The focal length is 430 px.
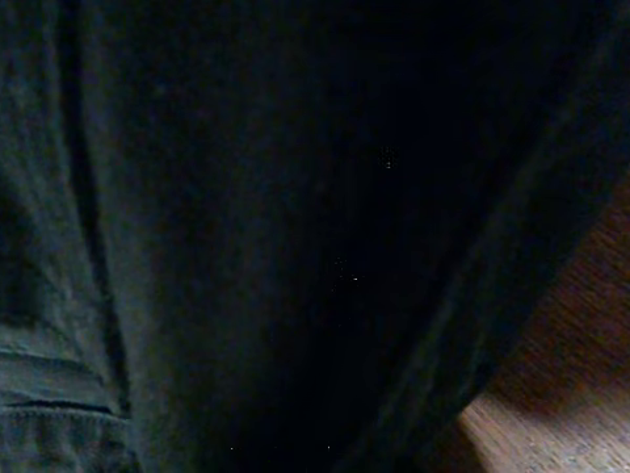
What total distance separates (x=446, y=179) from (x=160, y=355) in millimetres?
80

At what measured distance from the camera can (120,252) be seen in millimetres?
105

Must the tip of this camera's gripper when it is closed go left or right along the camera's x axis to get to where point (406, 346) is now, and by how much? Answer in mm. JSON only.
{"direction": "right", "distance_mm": 26}

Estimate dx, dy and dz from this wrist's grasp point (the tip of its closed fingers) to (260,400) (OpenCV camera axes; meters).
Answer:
(-0.008, 0.006, 0.011)

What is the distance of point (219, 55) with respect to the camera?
0.09 metres

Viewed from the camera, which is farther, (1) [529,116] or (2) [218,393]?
(2) [218,393]

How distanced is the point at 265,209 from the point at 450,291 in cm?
4.3

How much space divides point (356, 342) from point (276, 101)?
57 mm

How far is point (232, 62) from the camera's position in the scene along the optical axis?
9.1 cm

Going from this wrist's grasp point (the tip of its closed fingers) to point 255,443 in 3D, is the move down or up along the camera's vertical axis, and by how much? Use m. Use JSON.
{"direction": "down", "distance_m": 0.019}

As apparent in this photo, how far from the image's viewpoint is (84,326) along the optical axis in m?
0.12

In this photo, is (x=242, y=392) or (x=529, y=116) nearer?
(x=529, y=116)

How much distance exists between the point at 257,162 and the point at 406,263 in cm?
3.9

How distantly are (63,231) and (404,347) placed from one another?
0.319ft

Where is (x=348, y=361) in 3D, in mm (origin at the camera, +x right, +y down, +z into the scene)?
(8, 30, 102)

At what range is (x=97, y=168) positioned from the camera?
104 mm

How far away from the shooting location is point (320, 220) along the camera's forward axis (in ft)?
0.32

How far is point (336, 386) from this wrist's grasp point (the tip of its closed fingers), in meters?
0.01

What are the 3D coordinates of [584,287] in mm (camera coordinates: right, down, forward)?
(45, 8, 73)

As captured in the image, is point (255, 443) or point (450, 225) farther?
point (255, 443)

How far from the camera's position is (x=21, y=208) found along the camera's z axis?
0.12m

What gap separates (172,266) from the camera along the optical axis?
0.328 ft

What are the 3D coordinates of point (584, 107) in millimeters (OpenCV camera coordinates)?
(43, -21, 70)

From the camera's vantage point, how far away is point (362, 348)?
0.10m
